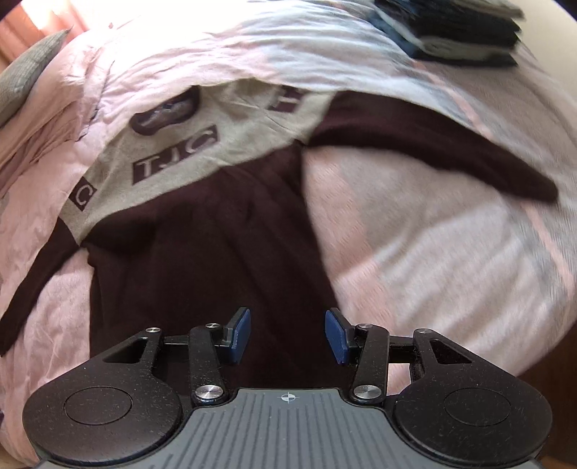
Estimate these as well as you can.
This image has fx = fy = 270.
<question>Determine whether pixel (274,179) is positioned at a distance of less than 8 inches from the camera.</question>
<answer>No</answer>
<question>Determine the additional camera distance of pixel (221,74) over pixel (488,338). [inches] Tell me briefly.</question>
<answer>By about 8.7 inches.</answer>
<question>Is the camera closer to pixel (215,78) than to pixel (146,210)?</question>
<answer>No</answer>
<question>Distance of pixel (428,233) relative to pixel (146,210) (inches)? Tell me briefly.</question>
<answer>~14.3 inches</answer>
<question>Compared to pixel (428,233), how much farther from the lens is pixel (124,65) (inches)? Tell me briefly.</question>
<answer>Something like 11.1 inches.</answer>
